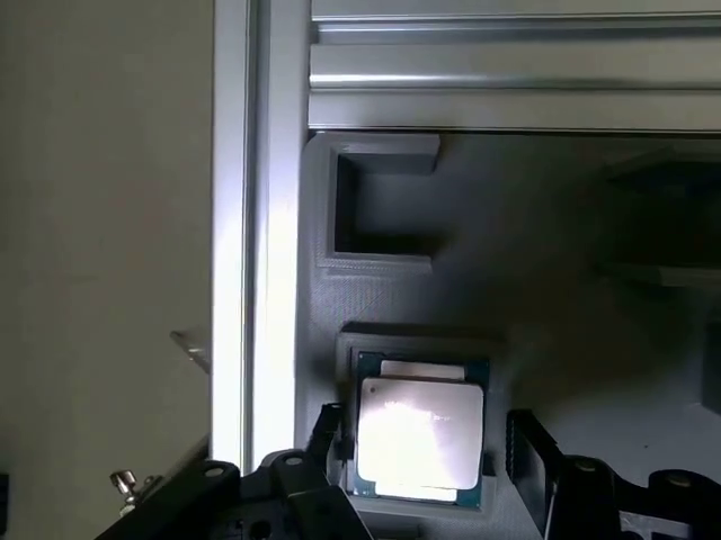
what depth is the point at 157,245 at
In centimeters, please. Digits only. 105.1
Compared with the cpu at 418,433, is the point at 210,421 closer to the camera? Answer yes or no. no
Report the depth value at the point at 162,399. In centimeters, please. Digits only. 107.5
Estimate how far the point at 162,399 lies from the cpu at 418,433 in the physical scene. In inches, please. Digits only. 42.7
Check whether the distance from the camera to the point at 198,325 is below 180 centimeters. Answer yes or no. yes
